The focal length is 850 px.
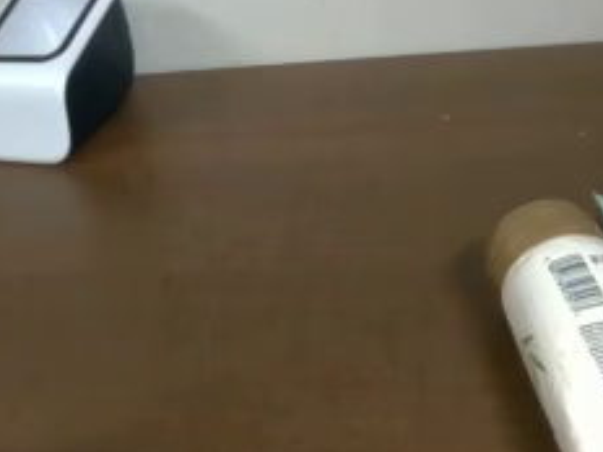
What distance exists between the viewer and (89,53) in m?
0.540

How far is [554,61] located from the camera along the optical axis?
58.8cm

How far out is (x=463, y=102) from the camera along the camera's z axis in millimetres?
549

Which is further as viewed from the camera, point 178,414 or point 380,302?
point 380,302

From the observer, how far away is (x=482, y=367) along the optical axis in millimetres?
352

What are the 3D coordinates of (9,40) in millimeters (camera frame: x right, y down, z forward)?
(-197, -125, 546)

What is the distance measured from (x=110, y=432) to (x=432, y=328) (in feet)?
0.468

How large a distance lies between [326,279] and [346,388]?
0.239ft

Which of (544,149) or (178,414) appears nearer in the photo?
(178,414)

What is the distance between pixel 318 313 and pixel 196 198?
13.0 centimetres

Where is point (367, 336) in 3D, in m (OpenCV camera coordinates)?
(0.028, 0.047, 0.374)

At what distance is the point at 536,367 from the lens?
30.2cm

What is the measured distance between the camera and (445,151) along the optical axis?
19.57 inches

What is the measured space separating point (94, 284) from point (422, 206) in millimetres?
175

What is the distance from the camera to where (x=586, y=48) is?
600 mm

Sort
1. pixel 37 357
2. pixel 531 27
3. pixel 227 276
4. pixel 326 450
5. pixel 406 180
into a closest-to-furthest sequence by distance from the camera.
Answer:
1. pixel 326 450
2. pixel 37 357
3. pixel 227 276
4. pixel 406 180
5. pixel 531 27

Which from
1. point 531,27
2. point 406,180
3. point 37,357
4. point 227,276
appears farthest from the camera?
point 531,27

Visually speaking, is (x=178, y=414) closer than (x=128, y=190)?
Yes

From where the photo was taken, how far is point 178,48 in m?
0.639

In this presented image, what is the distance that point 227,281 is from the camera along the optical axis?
0.417 meters

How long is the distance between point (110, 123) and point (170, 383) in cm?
27.3

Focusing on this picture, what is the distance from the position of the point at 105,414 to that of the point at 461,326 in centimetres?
15.5

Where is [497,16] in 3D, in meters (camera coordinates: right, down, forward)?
(0.139, -0.149, 0.603)
